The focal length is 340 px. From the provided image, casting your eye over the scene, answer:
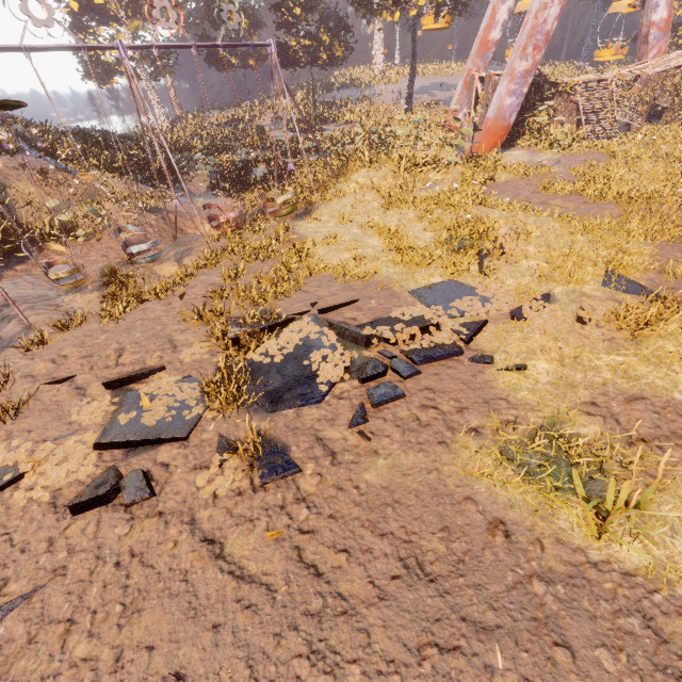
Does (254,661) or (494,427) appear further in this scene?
(494,427)

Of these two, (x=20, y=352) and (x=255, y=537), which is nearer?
(x=255, y=537)

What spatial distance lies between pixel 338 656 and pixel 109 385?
6466 millimetres

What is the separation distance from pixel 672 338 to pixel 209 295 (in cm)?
1092

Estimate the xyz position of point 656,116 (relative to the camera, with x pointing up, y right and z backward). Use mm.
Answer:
(15942, 22455, -24234)

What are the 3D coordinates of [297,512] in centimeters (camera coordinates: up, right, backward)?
(-239, -60, -476)

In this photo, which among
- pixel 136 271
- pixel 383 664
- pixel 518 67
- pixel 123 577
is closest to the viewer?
pixel 383 664

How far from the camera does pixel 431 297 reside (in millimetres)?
8844

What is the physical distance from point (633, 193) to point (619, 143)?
11693mm

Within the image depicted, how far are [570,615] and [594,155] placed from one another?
73.4ft

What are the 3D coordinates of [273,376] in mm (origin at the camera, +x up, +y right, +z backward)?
(-717, -1359, -6848)

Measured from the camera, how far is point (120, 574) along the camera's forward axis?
4332 mm

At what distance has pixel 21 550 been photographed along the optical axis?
468 cm

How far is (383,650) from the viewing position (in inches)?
130

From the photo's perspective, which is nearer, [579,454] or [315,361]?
[579,454]

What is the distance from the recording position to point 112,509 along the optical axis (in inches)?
198

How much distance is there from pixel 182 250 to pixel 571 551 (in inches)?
567

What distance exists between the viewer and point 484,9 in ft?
216

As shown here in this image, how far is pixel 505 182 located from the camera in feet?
50.8

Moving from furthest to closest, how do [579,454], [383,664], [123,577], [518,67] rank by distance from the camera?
1. [518,67]
2. [579,454]
3. [123,577]
4. [383,664]

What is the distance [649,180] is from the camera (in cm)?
1500

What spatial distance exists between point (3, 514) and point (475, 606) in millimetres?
6694

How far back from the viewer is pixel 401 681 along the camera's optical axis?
3121mm
